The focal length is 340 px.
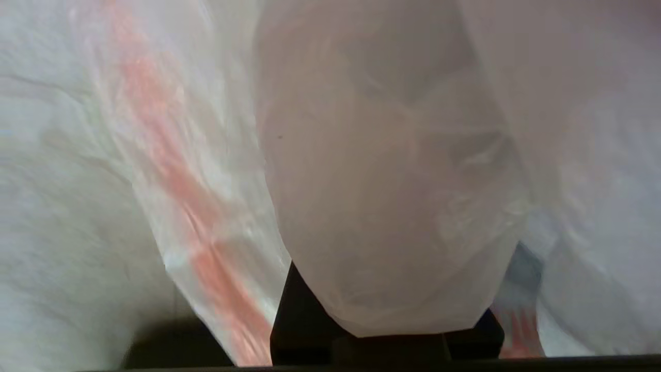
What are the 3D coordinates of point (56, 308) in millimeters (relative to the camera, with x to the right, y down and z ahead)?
(-436, 188, 529)

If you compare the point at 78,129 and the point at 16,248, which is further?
the point at 16,248

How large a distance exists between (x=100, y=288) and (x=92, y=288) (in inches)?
0.44

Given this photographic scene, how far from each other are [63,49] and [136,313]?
41.6 cm

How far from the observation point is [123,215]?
1.367 ft

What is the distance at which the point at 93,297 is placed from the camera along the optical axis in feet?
1.689

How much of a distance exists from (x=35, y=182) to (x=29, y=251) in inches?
5.32

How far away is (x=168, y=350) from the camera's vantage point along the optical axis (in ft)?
1.620

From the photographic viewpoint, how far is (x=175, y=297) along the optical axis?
52.1 centimetres

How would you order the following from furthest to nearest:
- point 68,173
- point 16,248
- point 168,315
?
point 168,315, point 16,248, point 68,173

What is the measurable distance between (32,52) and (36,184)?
6.47 inches

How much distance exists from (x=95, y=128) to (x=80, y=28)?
0.099m

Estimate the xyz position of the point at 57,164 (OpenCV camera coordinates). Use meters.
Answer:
(-0.303, -0.029, 0.369)

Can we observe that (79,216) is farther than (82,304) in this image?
No

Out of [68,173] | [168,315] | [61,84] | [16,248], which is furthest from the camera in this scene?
[168,315]

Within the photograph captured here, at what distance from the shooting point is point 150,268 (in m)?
0.479

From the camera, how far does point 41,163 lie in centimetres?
36.7

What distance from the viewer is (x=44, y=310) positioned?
20.85 inches

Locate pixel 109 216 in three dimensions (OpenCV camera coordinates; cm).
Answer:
(-27.8, 3.3, 41.8)

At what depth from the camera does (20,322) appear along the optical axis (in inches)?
21.52

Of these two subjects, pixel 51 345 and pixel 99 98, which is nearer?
pixel 99 98

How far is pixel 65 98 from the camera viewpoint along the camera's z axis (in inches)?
12.68

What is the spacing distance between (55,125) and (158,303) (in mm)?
310
